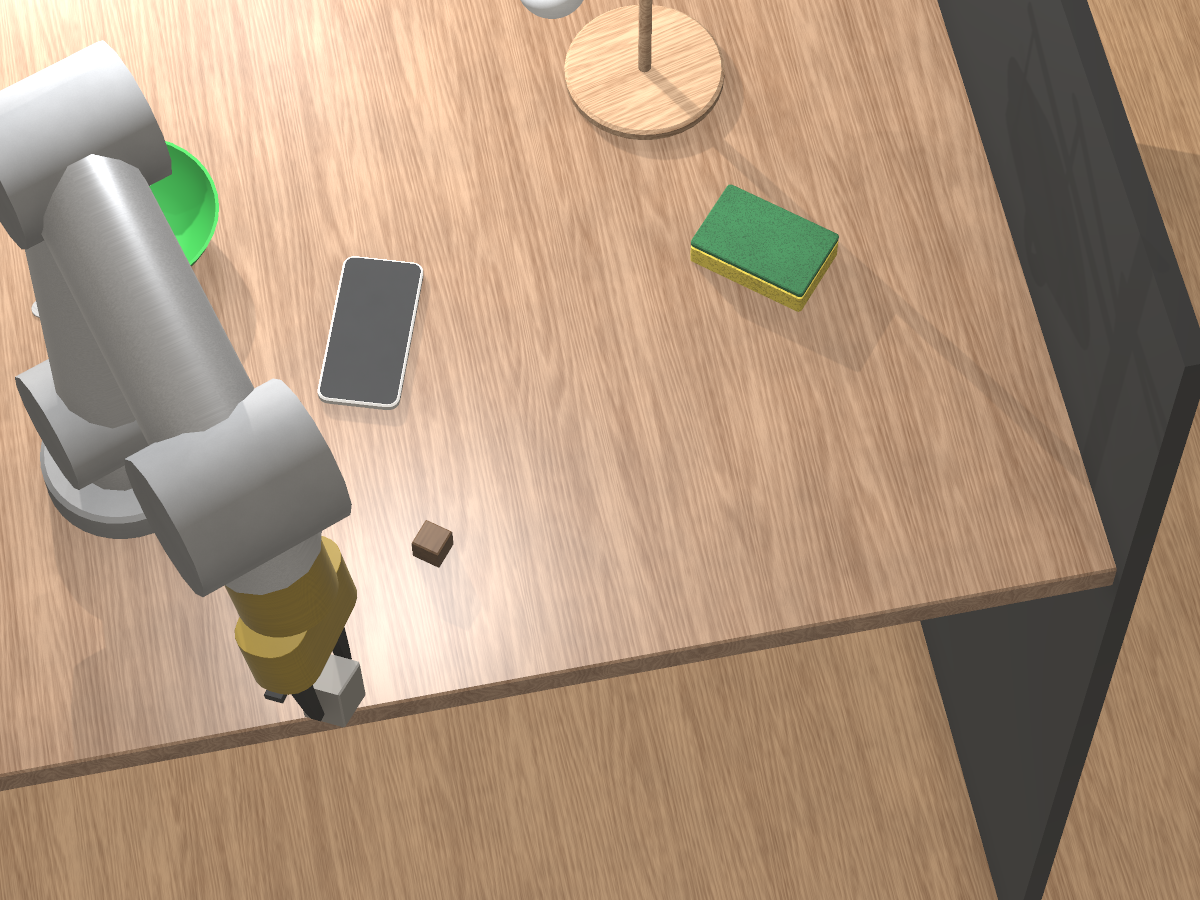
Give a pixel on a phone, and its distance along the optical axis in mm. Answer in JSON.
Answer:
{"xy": [370, 333], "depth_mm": 2731}

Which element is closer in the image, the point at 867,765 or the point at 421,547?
the point at 421,547

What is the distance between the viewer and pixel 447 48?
288.6 cm

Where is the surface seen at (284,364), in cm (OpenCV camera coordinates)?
(-26.8, -7.2, 272.6)

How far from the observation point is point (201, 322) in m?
2.114

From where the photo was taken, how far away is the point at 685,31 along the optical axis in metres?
2.877

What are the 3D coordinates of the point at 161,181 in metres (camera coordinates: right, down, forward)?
(-0.382, -0.234, 2.799)

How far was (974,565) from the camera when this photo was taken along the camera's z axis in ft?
8.628

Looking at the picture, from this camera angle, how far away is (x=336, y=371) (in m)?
2.713

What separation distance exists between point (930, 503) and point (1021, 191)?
0.283 meters

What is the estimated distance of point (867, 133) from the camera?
283.9 cm

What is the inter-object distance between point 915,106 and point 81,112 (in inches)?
37.57

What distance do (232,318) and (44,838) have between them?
2.925 feet

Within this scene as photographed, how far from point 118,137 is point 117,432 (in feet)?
1.440

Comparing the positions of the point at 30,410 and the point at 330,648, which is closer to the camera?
the point at 330,648

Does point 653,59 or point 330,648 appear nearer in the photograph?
point 330,648

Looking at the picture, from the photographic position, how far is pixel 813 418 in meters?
2.698

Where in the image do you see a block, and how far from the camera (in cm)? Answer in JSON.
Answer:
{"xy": [339, 690], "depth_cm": 229.7}

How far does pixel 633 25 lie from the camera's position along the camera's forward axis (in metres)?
2.881
